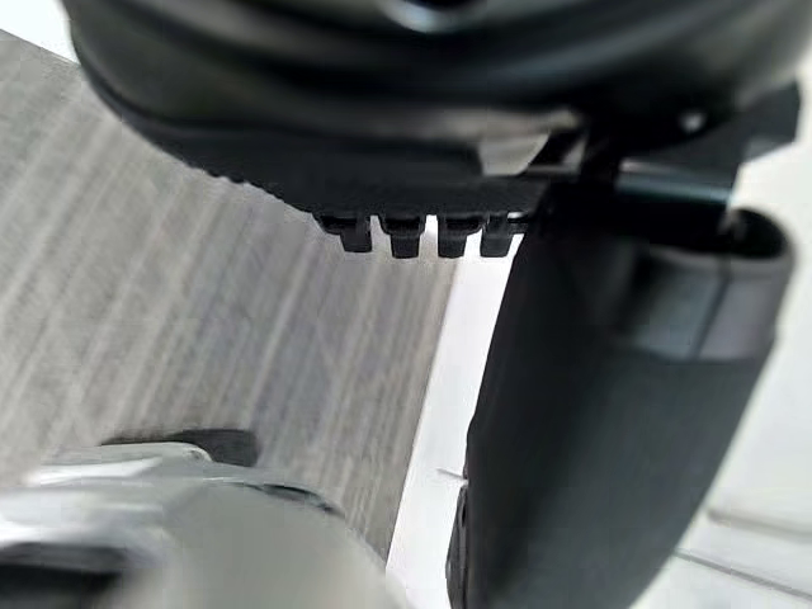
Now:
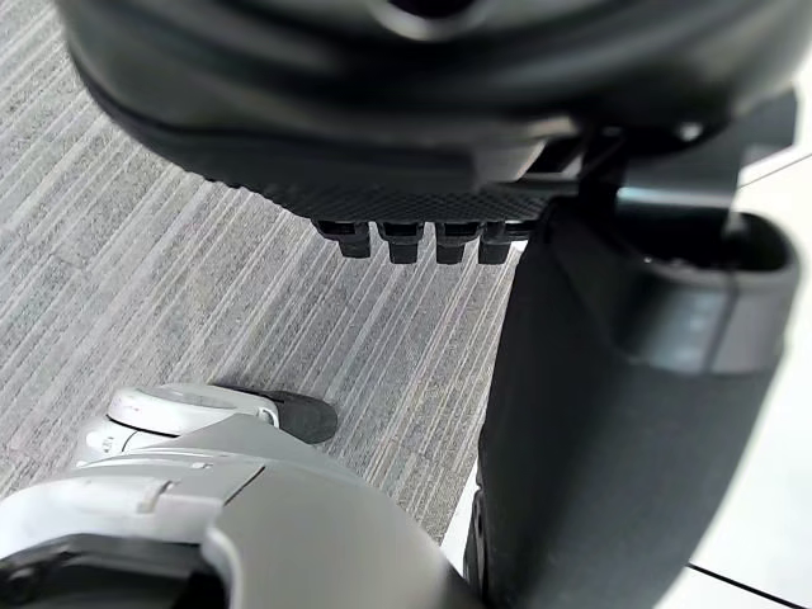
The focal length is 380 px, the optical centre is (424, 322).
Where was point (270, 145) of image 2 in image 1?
on the gripper
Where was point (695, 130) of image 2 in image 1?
moved
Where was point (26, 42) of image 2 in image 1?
out of view
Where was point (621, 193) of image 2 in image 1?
moved
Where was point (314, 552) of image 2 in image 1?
out of view
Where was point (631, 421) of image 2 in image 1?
on the gripper
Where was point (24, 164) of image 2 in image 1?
out of view
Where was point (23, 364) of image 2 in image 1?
out of view
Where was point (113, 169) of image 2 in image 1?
out of view
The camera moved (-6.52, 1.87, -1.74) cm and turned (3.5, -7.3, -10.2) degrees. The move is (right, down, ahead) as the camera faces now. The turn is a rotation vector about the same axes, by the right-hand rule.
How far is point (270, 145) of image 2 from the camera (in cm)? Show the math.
Match in image 1: it moves with the camera, so can't triangulate
Estimated depth ≈ 5.6 cm
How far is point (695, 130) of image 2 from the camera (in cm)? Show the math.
Match in image 1: it moved, so can't triangulate
Estimated depth ≈ 4.8 cm
